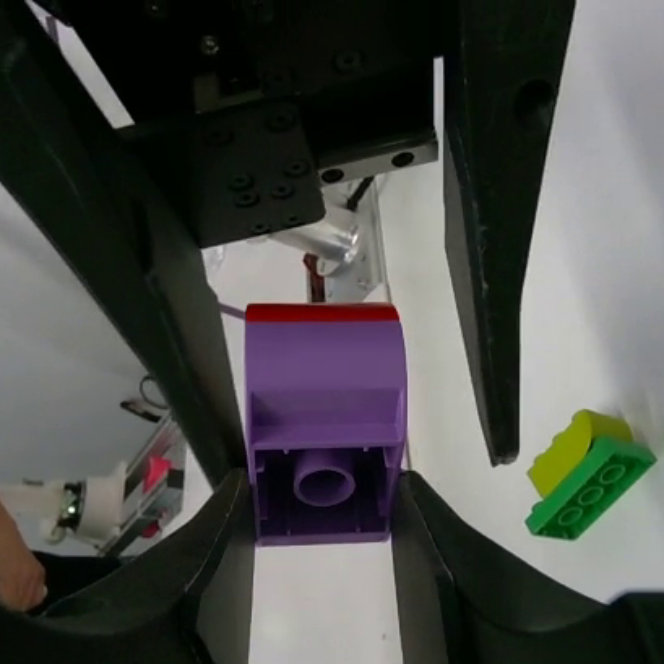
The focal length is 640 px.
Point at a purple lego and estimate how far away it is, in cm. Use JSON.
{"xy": [327, 372], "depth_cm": 12.4}
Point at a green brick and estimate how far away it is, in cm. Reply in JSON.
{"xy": [614, 463], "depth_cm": 30.0}
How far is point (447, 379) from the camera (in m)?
0.457
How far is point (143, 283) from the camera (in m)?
0.131
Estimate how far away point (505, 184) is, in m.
0.123
